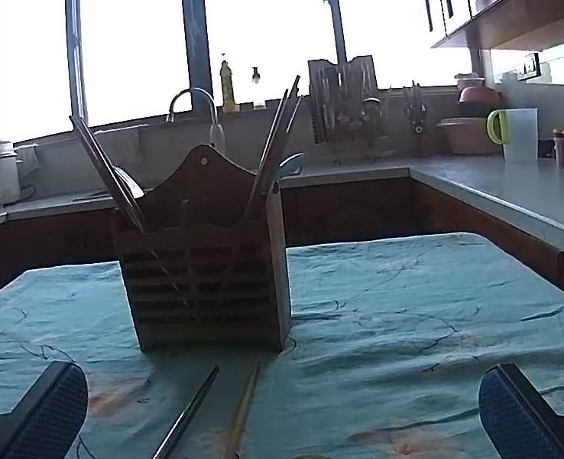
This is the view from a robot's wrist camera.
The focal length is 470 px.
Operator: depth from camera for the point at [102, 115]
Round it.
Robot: 7 ft.
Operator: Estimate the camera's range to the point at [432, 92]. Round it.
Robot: 6 ft.
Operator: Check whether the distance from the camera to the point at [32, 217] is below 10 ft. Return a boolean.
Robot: True
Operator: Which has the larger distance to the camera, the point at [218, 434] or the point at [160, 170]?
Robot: The point at [160, 170].
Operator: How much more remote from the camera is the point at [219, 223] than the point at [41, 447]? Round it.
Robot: 1 ft.
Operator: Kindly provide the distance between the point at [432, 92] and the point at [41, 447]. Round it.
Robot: 6 ft.
